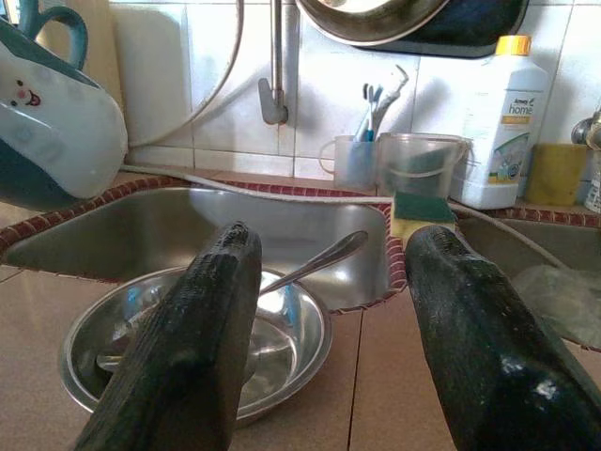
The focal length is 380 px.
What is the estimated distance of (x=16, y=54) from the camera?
170 mm

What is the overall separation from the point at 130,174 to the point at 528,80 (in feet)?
1.995

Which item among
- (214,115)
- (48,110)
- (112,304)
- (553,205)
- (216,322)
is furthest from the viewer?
(214,115)

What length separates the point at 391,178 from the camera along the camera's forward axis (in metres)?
0.526

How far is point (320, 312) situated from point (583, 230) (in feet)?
1.543

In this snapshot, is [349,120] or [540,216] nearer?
[540,216]

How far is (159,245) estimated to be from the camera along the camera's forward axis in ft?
2.061

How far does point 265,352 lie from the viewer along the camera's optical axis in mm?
238

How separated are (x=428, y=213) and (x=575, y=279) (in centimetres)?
24.1

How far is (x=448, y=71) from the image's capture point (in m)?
0.567

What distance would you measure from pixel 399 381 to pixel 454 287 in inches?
6.59

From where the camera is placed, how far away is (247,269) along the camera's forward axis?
0.268ft

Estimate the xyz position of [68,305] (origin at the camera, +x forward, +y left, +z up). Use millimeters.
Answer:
(277, 170, -62)

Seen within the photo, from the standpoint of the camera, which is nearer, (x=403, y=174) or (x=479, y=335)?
(x=479, y=335)

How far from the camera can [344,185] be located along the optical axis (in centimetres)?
60.0

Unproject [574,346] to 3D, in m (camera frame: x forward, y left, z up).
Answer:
(0.249, -0.181, -0.082)

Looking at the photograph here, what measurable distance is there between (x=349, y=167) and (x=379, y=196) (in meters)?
0.075

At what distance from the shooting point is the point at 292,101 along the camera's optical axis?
632 mm

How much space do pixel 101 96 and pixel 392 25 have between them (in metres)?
0.439

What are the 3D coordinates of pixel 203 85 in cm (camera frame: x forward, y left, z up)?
(65.5, 16.7, 23.4)

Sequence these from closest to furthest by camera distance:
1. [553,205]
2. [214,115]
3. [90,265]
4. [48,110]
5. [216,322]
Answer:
[216,322] < [48,110] < [90,265] < [553,205] < [214,115]

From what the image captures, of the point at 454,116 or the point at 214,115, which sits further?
the point at 214,115

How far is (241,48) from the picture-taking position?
62.2 centimetres
